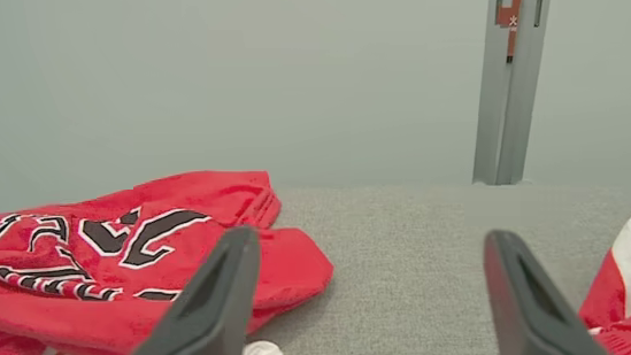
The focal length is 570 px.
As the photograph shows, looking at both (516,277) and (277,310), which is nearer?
(516,277)

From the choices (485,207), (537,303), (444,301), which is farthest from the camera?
(485,207)

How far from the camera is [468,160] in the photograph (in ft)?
2.668

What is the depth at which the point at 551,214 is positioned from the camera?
44.1cm

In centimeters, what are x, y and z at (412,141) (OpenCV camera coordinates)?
(14.0, -5.1, 80.7)

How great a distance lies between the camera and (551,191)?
49.0 centimetres

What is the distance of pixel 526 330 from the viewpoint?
8.1cm

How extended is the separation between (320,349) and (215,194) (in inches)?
8.11

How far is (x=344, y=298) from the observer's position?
1.134ft

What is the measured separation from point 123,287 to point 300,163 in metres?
0.499

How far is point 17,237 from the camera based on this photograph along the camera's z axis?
353 mm

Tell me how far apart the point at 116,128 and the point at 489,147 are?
1.750ft

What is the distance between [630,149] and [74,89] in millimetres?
794

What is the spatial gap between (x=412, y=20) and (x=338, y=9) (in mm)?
97

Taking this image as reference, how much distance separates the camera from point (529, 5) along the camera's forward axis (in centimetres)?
73.0

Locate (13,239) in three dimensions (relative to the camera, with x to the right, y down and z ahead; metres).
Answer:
(-0.185, 0.038, 0.352)

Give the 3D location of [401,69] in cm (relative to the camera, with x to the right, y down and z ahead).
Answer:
(11.8, -14.7, 76.9)

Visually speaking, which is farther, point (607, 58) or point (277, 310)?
point (607, 58)

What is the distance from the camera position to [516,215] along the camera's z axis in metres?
0.442

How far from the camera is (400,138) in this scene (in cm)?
80.5

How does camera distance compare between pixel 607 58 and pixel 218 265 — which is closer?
pixel 218 265

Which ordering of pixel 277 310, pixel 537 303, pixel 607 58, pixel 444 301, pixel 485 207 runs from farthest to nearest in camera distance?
pixel 607 58 > pixel 485 207 > pixel 444 301 > pixel 277 310 > pixel 537 303

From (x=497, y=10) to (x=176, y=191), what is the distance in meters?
0.492
